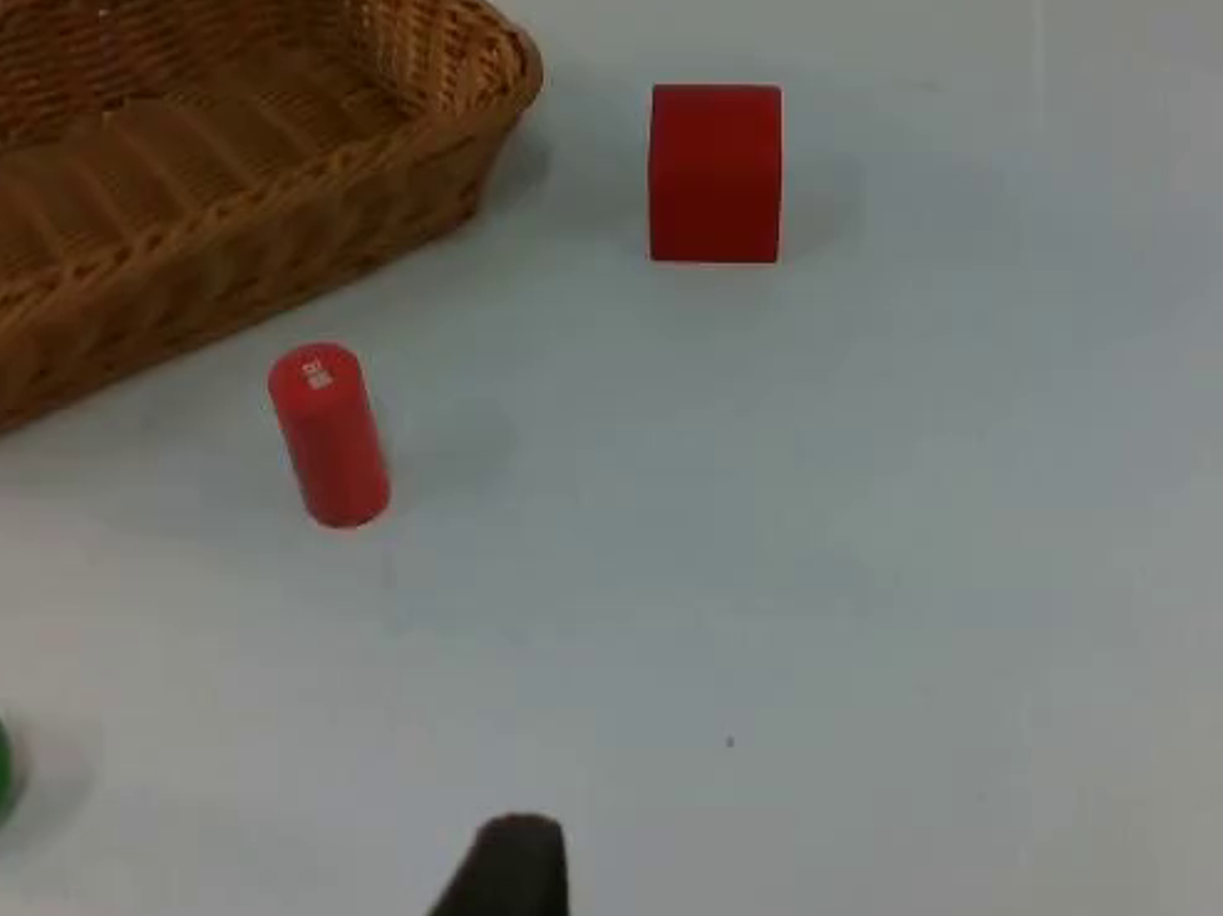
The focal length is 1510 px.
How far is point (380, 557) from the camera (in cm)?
49.8
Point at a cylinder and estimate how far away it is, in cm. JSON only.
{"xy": [328, 433], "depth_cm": 47.0}
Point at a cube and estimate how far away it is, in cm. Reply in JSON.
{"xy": [715, 172], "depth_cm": 55.3}
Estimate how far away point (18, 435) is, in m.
0.536
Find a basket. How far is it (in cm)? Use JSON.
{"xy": [140, 147], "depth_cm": 63.9}
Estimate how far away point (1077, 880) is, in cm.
41.9
